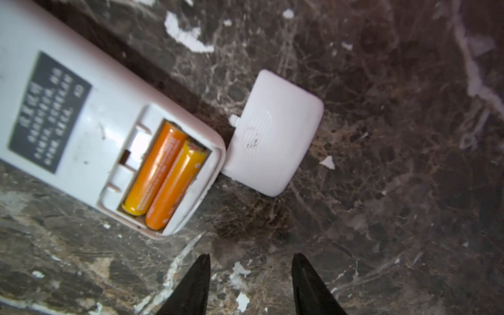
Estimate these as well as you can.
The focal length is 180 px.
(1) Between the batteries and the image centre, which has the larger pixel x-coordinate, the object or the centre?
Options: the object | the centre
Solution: the centre
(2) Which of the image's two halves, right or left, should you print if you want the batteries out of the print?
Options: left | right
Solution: right
